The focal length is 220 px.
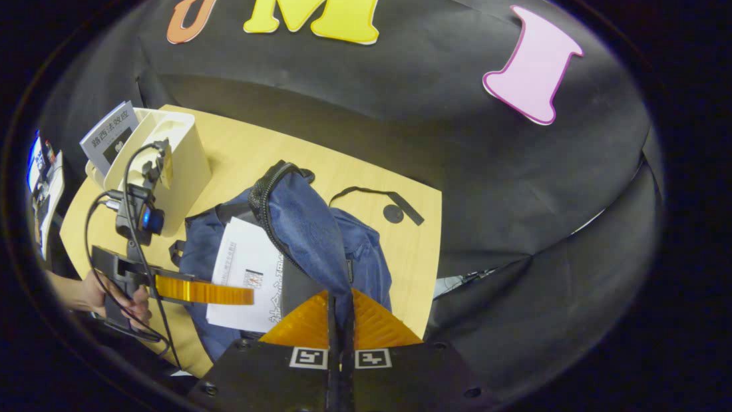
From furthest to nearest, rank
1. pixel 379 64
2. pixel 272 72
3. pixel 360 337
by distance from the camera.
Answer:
pixel 272 72 > pixel 379 64 > pixel 360 337

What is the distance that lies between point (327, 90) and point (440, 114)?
0.251 metres

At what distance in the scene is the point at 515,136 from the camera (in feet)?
1.175

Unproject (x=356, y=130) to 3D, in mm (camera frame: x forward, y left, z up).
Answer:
(516, 19, 214)

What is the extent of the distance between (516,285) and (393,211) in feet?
1.763

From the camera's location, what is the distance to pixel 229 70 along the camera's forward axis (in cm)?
40.9

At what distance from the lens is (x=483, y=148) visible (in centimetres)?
42.6

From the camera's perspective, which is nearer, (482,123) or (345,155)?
(482,123)

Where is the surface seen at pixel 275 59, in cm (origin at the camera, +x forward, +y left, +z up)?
(37.2, 19.2, 39.3)

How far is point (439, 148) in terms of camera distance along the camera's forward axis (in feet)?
1.582

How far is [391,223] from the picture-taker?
0.535 meters

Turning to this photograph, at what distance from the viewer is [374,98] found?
1.356 feet

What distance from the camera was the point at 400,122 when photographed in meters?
0.452

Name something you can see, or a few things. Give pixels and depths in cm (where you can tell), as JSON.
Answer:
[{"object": "book", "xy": [110, 135]}, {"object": "blue schoolbag", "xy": [317, 235], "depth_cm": 12.6}, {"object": "white desktop bookshelf", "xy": [177, 155], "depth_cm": 29.1}, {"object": "light wooden table", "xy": [383, 182], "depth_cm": 60.6}]

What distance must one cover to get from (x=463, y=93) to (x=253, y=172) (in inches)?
20.52

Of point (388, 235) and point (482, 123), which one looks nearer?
point (482, 123)

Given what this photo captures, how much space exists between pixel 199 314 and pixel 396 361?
1.347 feet

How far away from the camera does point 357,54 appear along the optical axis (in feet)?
1.094
